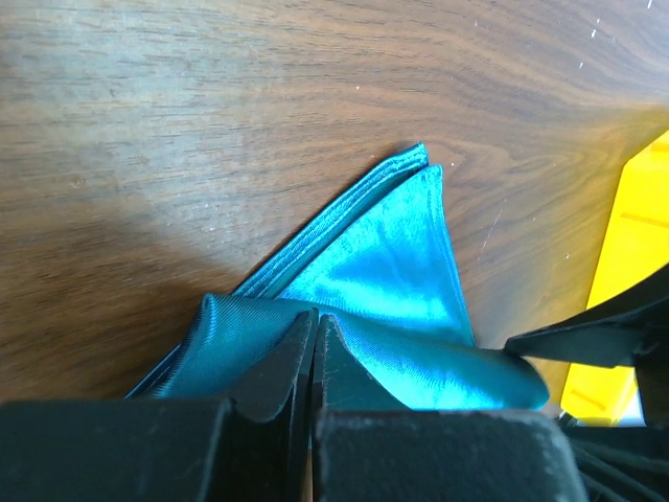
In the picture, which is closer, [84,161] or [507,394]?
[84,161]

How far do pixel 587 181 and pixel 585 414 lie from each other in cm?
33.8

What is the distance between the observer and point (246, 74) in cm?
11.0

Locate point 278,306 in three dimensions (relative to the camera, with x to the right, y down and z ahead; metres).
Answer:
(-0.021, 0.018, 0.137)

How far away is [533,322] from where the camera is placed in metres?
0.350

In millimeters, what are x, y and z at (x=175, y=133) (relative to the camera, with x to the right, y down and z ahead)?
(-42, -31, 103)

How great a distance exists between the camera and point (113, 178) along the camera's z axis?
9.7cm

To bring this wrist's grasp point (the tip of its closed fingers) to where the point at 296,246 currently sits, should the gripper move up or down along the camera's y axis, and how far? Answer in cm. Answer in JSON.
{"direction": "up", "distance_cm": 2.7}

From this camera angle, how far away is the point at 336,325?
128 millimetres

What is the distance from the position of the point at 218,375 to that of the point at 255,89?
8.3cm

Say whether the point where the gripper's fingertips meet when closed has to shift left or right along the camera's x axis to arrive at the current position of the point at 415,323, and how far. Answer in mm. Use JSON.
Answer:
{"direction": "right", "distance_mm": 45}

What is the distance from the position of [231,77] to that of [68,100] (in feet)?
0.128

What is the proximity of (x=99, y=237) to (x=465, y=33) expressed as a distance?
0.155 meters

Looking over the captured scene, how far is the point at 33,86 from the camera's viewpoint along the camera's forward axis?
82mm

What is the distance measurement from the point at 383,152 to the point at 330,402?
107 mm

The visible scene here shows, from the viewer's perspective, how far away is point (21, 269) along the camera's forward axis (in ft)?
0.296

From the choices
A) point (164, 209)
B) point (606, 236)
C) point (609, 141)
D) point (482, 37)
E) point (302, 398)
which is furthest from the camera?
point (606, 236)

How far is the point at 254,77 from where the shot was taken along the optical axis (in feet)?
0.367

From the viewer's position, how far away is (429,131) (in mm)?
170

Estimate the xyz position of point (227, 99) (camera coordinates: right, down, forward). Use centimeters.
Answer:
(-3.1, -4.1, 10.9)

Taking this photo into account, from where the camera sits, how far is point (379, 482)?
3.0 cm

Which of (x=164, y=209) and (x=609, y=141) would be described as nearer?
(x=164, y=209)

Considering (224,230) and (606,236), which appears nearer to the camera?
(224,230)

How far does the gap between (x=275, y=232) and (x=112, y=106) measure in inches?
2.30

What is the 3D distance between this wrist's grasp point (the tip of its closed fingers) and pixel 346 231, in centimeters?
3.5

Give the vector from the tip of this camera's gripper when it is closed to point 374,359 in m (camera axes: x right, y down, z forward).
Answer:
(0.021, 0.016, 0.010)

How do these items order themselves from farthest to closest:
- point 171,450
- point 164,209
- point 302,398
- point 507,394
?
point 507,394 → point 164,209 → point 302,398 → point 171,450
